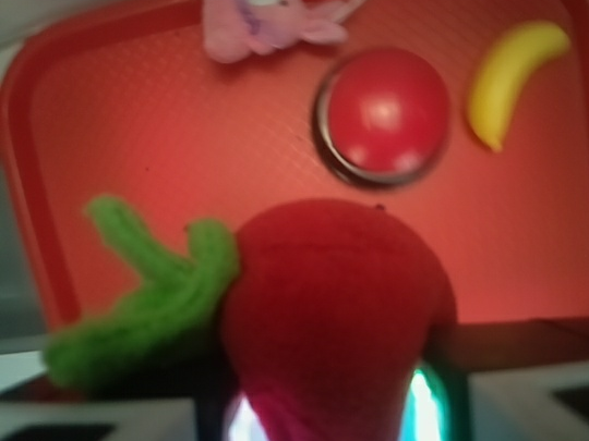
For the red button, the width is 75 mm.
